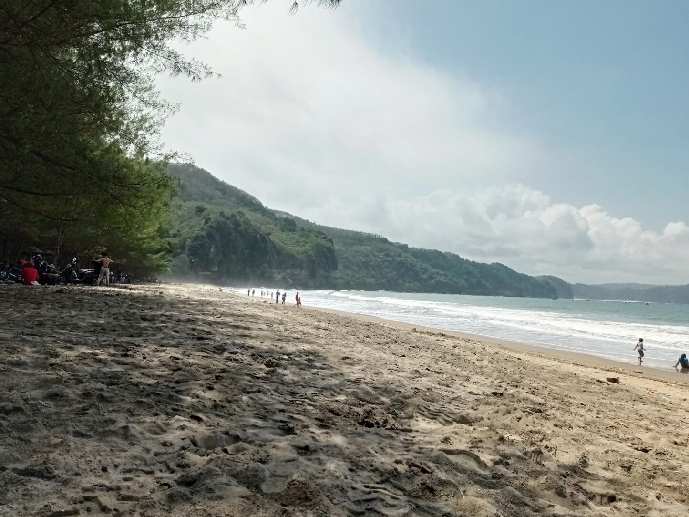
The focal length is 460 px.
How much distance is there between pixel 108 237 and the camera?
83.7 ft

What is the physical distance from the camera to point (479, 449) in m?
3.73

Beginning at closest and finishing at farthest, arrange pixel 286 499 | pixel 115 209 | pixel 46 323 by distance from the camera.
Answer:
pixel 286 499, pixel 46 323, pixel 115 209

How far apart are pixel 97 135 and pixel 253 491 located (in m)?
8.18

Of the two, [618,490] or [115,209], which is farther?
[115,209]

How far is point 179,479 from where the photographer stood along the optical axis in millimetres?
2591

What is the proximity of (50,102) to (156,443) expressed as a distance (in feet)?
19.8

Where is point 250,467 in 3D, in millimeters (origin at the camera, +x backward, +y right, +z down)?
(-2787, -567, 1257)

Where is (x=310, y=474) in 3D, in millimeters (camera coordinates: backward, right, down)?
(-2822, -208, 1319)

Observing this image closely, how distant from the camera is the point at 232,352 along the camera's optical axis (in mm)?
5892

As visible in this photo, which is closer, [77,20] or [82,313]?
[77,20]

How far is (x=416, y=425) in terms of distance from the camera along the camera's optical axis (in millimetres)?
4234

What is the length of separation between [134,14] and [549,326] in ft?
111

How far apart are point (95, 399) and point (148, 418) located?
0.53 metres

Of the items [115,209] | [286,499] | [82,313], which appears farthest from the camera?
[115,209]

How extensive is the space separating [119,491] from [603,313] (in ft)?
249

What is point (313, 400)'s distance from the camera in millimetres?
4399

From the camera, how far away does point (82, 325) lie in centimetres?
663

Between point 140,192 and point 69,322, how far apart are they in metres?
3.42

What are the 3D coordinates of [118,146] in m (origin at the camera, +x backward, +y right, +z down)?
(-9.44, -4.60, -2.28)

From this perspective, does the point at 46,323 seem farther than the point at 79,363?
Yes

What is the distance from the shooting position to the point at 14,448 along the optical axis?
8.83ft

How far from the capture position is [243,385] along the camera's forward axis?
455 centimetres
